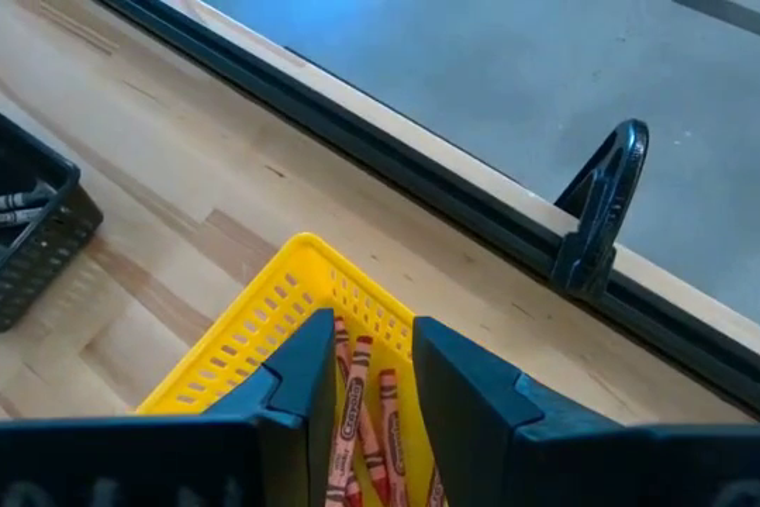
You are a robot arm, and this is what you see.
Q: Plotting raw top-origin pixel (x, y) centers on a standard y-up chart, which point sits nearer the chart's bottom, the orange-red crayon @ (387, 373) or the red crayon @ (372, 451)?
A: The orange-red crayon
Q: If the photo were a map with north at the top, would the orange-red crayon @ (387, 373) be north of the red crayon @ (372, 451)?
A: Yes
